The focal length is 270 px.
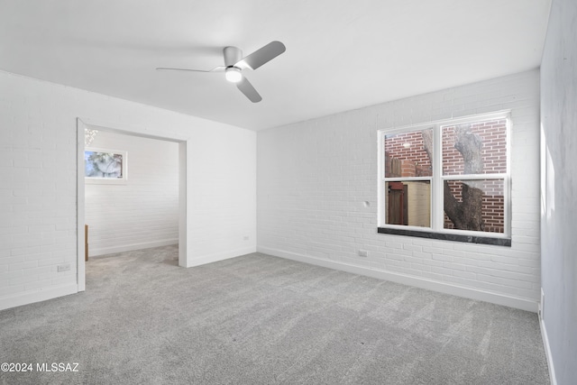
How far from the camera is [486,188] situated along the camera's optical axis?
3.33 m

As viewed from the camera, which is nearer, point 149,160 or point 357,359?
point 357,359

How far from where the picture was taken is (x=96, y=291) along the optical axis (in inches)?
138

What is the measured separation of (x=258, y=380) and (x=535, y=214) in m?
3.24

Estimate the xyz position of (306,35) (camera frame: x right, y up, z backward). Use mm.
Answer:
(151, 1348, -2320)

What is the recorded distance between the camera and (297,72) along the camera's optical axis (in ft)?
9.99

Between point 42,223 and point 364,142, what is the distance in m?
4.45

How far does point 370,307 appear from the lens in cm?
304

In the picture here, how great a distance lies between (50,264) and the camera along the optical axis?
130 inches

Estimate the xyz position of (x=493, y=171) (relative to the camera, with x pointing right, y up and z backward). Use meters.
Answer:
(2.48, 0.25, -3.26)

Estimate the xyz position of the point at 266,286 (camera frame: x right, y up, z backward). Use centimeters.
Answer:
(-31, -130, -373)

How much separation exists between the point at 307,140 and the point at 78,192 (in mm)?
3592

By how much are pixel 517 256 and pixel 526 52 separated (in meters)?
2.11

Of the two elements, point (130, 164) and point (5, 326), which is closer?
point (5, 326)

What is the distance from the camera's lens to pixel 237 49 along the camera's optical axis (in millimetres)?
2482

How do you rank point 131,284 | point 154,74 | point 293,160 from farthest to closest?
point 293,160
point 131,284
point 154,74

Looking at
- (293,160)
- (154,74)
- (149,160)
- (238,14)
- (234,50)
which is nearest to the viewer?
(238,14)

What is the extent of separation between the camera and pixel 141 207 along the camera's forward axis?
625cm

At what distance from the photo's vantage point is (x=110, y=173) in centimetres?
575

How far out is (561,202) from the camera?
5.09 feet

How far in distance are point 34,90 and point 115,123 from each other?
877mm

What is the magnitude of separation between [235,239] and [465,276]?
3.92m

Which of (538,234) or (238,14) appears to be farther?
(538,234)
